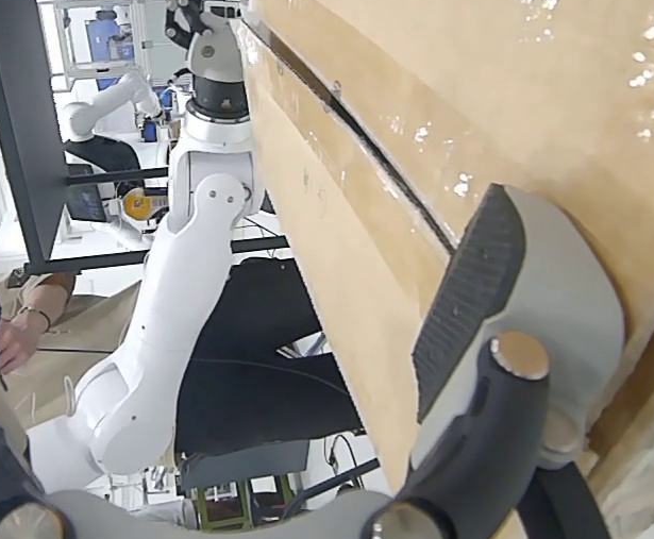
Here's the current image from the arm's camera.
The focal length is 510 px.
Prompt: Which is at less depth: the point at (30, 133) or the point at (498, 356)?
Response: point at (498, 356)

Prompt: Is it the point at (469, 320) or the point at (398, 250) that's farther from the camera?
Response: point at (398, 250)

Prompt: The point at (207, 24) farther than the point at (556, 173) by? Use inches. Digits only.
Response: 12.8

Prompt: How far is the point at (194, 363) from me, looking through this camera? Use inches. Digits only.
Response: 37.1

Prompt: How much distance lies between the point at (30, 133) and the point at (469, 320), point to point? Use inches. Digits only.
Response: 32.3

